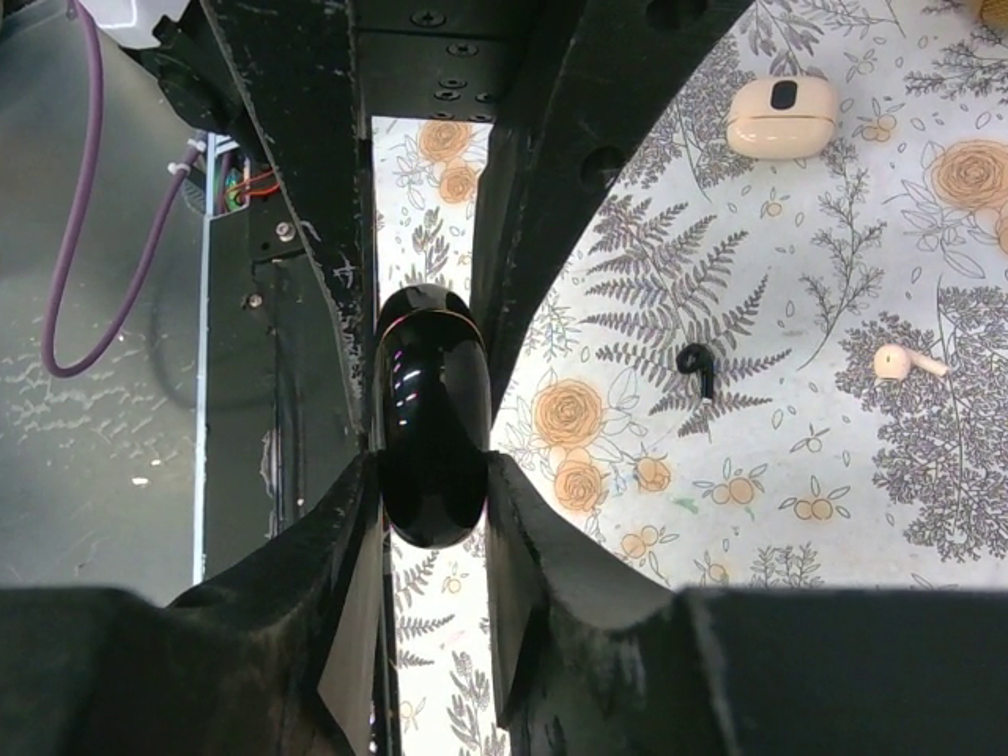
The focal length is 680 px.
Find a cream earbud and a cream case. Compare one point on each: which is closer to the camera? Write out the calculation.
Cream earbud: at (904, 359), depth ≈ 32.1 cm
Cream case: at (783, 115), depth ≈ 36.0 cm
Comparison: 32.1 < 36.0
Closer to the camera: cream earbud
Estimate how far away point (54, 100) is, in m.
0.65
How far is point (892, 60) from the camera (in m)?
0.37
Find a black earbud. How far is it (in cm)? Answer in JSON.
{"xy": [698, 367], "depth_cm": 36.1}
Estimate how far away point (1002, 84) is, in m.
0.35
